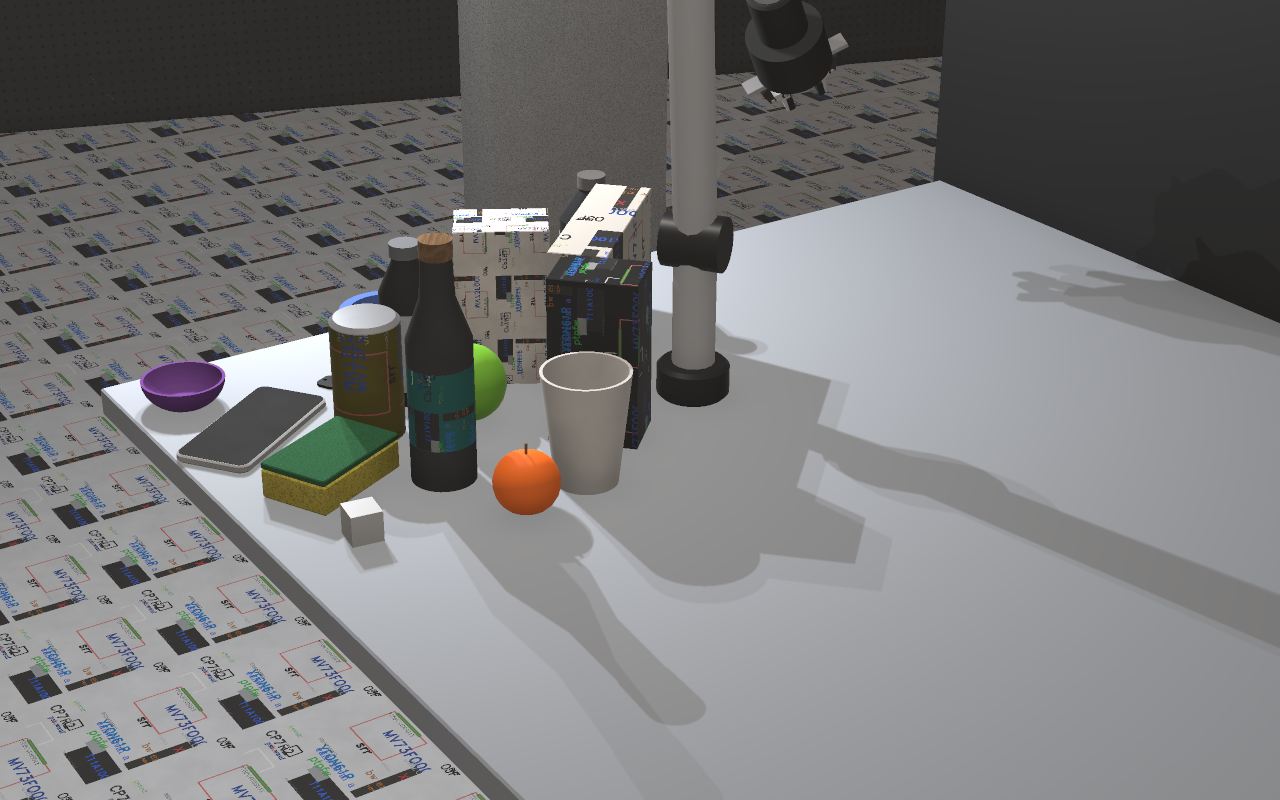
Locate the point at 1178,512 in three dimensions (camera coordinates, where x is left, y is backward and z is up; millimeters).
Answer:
(-475, -1791, -99)

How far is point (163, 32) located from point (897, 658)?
400.3cm

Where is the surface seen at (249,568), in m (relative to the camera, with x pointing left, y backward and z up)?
(0.618, -3.214, -0.267)

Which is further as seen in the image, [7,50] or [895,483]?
[7,50]

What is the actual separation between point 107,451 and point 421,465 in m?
1.911

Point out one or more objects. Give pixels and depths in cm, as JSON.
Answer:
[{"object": "box", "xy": [504, 284], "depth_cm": 197.3}, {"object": "sponge", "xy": [330, 465], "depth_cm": 178.7}]

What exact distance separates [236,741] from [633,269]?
1.236 meters

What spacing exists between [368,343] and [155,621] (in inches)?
54.21

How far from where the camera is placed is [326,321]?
409.0cm

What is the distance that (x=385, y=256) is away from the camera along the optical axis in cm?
440.7

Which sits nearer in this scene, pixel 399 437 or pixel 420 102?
pixel 399 437

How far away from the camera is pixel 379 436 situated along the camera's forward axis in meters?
1.838

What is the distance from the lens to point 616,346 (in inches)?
72.91

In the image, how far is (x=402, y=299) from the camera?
75.73 inches

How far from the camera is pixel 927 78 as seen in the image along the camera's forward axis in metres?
5.617

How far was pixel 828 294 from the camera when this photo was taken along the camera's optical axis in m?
2.231

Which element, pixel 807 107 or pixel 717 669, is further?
pixel 807 107

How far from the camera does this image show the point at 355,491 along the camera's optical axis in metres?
1.804
